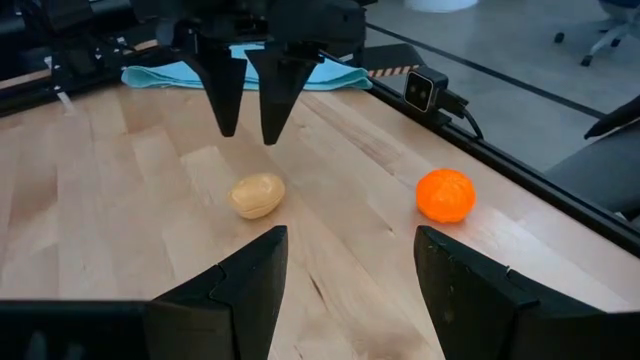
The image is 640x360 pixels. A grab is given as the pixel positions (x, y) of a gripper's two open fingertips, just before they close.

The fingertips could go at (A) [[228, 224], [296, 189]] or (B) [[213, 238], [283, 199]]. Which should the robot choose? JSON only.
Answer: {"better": "A", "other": "finger_hits_object"}

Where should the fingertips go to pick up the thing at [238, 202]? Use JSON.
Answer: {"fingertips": [[218, 204], [302, 197]]}

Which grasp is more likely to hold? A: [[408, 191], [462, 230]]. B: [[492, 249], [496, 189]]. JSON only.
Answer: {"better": "A", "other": "misses"}

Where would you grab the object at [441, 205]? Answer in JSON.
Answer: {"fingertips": [[410, 192], [479, 210]]}

